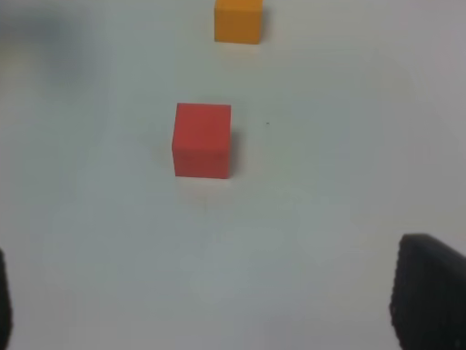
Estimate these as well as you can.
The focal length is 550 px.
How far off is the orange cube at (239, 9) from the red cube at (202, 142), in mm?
141 millimetres
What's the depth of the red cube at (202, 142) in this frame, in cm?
38.6 centimetres
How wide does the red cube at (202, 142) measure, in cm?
4.1 centimetres
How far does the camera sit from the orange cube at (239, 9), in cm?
46.7 centimetres
